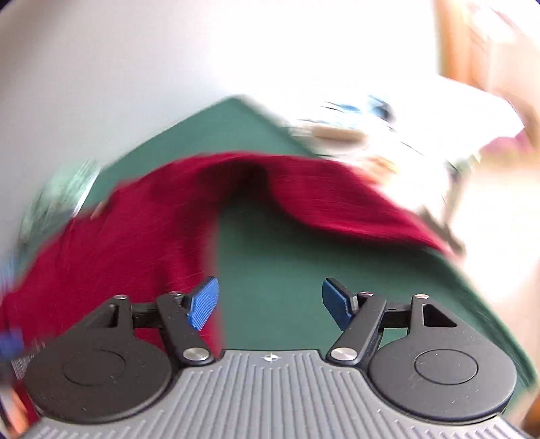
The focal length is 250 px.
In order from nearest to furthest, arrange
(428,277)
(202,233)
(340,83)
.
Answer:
(428,277), (202,233), (340,83)

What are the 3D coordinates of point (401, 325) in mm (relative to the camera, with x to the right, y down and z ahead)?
(52, 38, 82)

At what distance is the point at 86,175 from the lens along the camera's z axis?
53.2 centimetres

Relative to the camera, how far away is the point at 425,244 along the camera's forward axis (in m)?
0.236

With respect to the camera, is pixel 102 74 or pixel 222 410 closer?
pixel 222 410

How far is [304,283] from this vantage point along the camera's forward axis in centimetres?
26.4

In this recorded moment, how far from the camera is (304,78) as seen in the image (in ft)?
2.143

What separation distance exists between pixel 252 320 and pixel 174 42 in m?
0.604

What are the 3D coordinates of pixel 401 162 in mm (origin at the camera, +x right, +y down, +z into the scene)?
(281, -131, 468)

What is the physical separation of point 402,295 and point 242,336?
16.9 centimetres

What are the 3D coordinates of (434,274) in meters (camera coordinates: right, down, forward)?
(0.179, 0.053, 0.226)

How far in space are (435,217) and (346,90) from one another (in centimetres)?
58.3

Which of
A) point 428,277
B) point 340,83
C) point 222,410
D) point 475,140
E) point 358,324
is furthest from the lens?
point 340,83

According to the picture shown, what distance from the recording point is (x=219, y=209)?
355mm

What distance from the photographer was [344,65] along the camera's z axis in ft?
2.191

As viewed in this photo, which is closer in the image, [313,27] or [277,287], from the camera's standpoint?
[277,287]

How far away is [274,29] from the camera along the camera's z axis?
527 millimetres

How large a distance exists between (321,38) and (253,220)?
2.054 ft

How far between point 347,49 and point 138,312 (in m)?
0.866

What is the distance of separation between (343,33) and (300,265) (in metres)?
0.739

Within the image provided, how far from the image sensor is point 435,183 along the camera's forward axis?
0.414 metres

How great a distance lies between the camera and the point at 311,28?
558mm

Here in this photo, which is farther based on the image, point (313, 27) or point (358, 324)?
point (313, 27)
